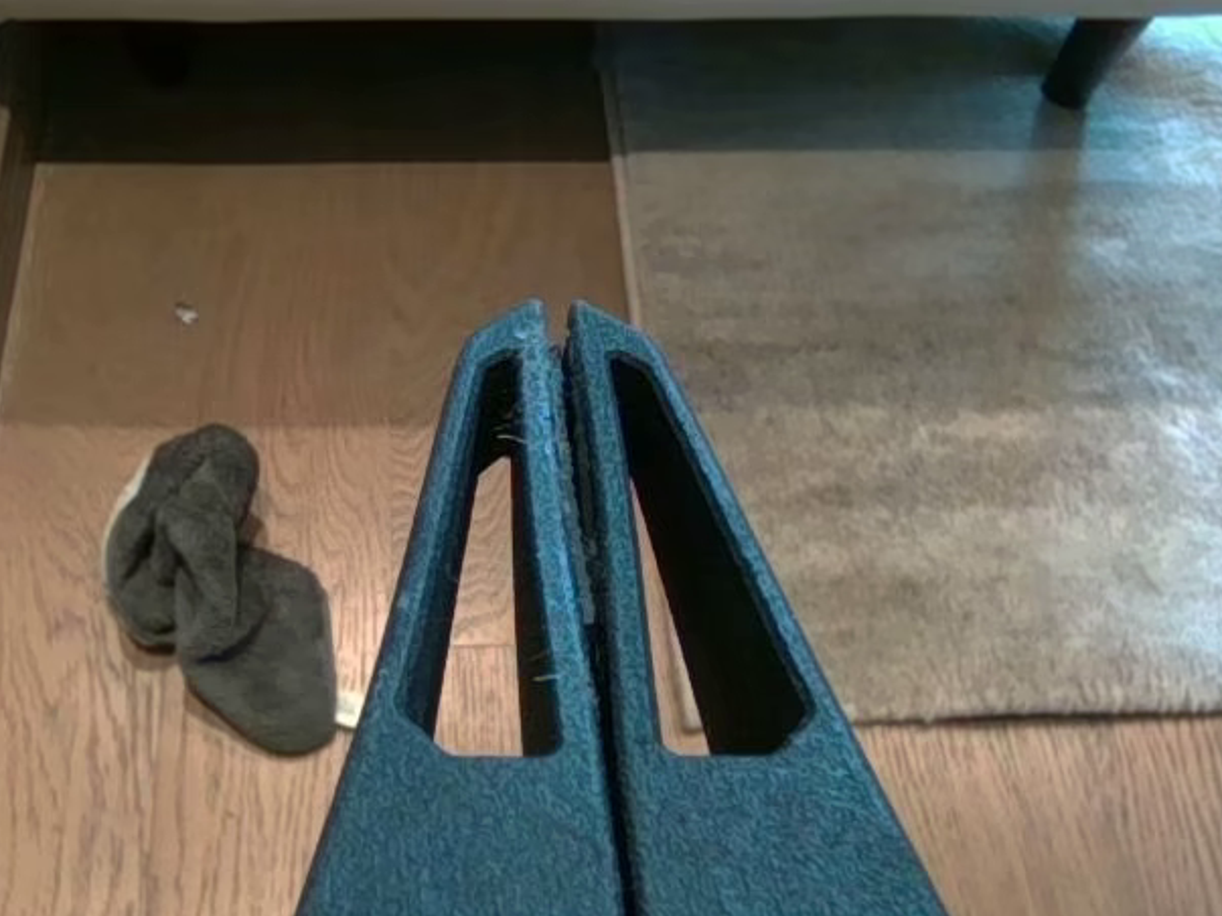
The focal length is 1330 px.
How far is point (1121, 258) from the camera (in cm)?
88.5
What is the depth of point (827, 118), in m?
0.940
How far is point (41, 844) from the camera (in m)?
0.688
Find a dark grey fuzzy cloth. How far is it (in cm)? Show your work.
Location: (221, 600)
Edges: (150, 459), (292, 752)
Size in the image = √((292 − 150)² + (752 − 459)²) = 326 px
Real size ≈ 17.6 cm
Depth = focal length × real size / size in the image = 1330 × 17.6 / 326 = 71.8 cm
